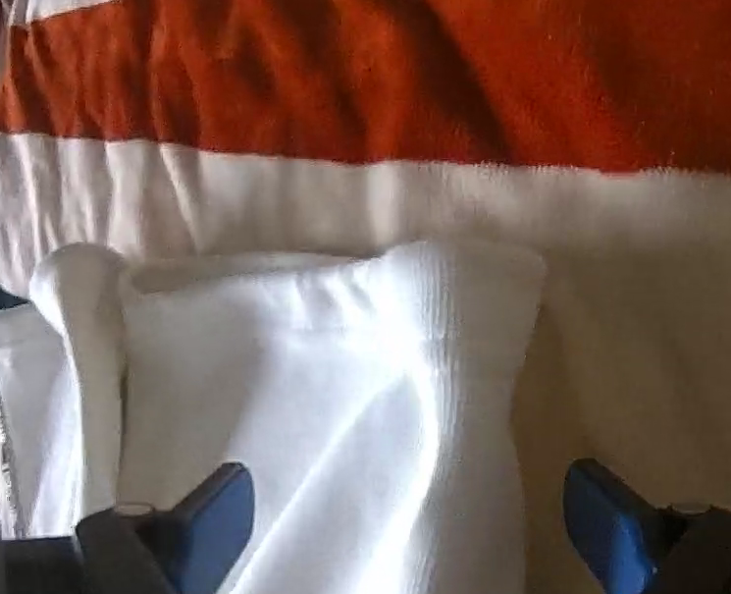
dist the striped blanket at [592, 40] to the spot at pixel [287, 10] = 6 inches
dist the spot at pixel [668, 409] to the spot at pixel [125, 187] = 12 inches
dist the spot at pixel [716, 88] to the spot at pixel [479, 13] = 3 inches
dist the spot at pixel [155, 145] to the spot at pixel [34, 243] = 7 inches
depth of the striped blanket at [592, 40] = 7 inches
the spot at pixel [125, 187] range from camera = 14 inches
viewer distance to the spot at pixel [155, 145] = 14 inches
distance camera to the spot at pixel [716, 88] = 6 inches
